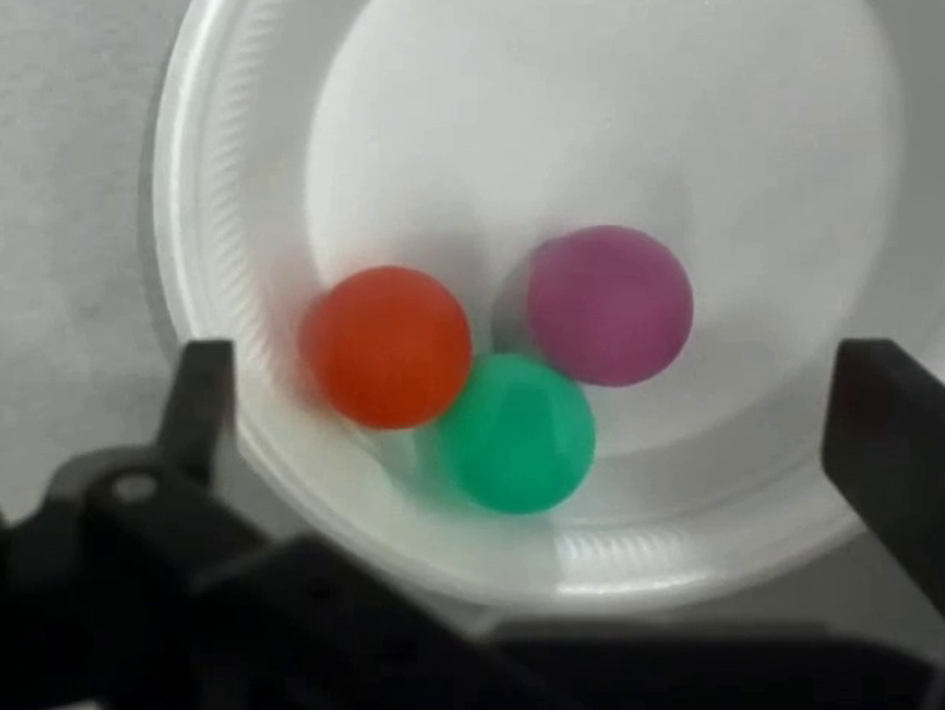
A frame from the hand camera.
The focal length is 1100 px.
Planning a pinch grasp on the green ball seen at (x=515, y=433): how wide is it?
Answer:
3.5 centimetres
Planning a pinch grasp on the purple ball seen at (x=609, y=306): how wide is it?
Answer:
3.9 centimetres
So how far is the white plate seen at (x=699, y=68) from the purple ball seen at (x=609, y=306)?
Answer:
6.7 centimetres
